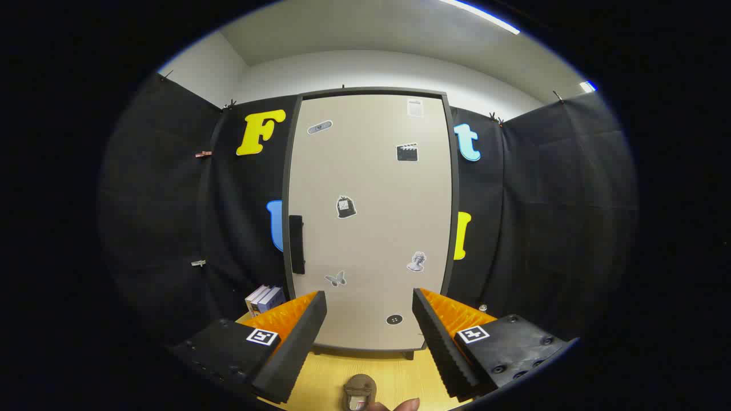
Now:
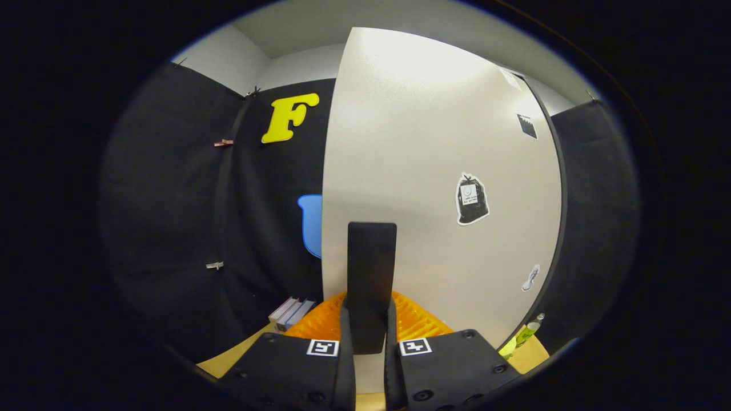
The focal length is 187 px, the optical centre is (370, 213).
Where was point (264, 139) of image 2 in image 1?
[238, 152]
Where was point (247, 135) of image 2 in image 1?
[224, 146]
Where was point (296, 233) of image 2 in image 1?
[265, 233]
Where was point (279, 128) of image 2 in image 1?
[251, 142]
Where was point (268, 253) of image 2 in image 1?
[243, 250]
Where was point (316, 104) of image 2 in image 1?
[282, 120]
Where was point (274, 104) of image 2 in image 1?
[247, 118]
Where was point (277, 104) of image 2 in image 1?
[249, 119]
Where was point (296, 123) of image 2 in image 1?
[265, 138]
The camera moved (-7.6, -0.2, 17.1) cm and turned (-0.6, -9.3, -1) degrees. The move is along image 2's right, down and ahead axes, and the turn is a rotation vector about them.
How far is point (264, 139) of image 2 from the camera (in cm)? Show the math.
Match in image 1: (238, 152)
Lens distortion: too large to triangulate
Estimated depth ~ 74.7 cm
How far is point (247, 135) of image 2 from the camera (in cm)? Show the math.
Match in image 1: (224, 146)
Lens distortion: too large to triangulate
Estimated depth ~ 74.3 cm
